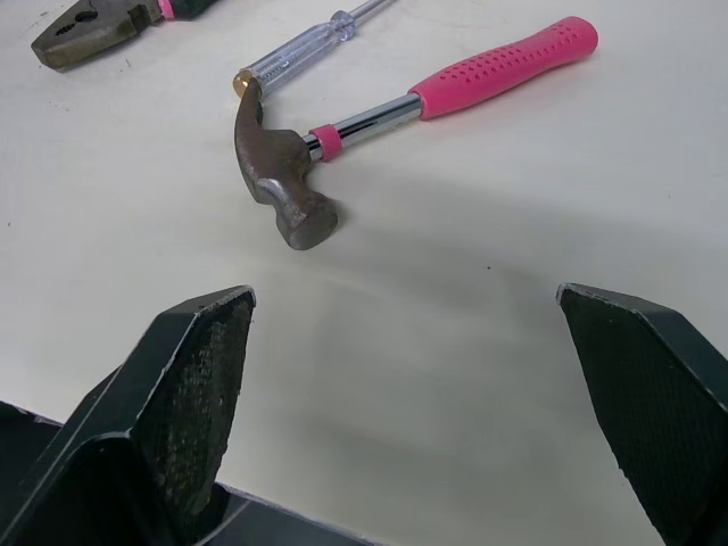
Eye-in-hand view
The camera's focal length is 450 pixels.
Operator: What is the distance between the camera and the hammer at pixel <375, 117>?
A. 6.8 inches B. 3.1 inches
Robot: A.
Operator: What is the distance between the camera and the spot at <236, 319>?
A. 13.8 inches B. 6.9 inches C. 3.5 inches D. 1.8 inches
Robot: C.
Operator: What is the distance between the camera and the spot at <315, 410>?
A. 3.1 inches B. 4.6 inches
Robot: B.
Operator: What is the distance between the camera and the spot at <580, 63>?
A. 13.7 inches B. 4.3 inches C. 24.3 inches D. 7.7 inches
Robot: D.
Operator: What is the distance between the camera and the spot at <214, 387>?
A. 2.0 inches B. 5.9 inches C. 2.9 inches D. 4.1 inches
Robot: C.
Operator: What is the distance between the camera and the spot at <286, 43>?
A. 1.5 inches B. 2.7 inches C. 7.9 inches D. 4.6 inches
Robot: C.
